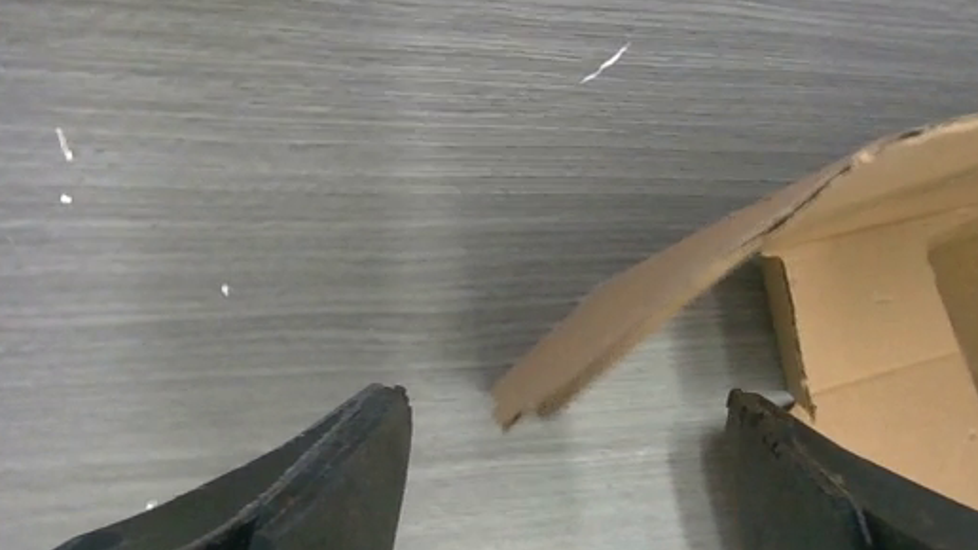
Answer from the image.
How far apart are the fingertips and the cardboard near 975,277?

207 mm.

